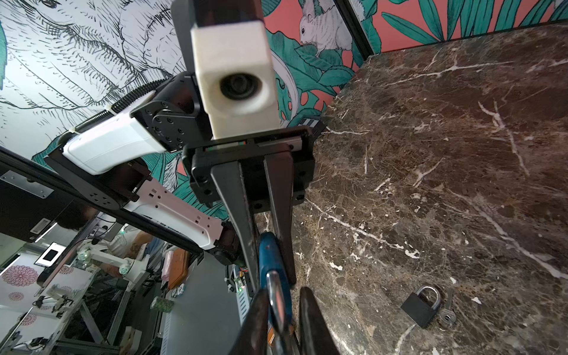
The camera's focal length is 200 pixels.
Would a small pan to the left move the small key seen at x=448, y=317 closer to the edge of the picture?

yes

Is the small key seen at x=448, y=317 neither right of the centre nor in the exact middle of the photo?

no

